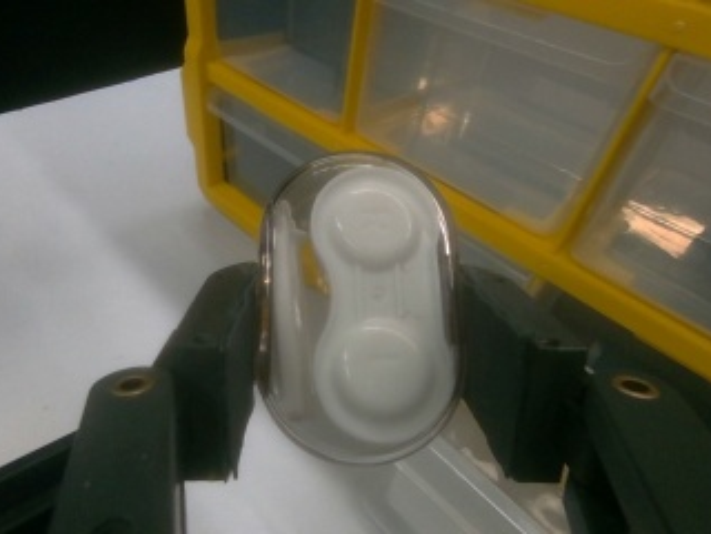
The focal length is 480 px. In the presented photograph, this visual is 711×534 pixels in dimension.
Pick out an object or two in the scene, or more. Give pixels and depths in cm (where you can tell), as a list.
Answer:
- yellow organizer [621, 301]: 19.5 cm
- clear oval case [356, 305]

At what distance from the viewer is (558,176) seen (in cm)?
19.8

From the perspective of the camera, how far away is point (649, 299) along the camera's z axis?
19.3cm

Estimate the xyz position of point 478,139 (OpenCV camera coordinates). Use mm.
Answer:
(53, -56, 215)

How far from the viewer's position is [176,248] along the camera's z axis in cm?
34.8

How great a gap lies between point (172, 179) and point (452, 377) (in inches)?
14.87

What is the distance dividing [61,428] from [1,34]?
1.290 feet

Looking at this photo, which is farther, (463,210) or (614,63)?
(463,210)

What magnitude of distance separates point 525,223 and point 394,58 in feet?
0.312

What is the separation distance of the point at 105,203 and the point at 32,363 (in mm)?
153

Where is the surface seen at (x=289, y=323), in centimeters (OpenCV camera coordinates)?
(-1.1, 1.0, 8.3)

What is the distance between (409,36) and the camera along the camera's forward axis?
21.4cm

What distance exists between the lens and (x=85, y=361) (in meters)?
0.273

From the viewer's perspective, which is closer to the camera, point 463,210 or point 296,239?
point 296,239

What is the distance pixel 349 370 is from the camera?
0.263 feet

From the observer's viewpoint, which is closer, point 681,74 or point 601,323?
point 681,74

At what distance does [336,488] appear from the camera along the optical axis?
0.803 ft

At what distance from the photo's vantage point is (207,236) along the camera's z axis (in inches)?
14.25
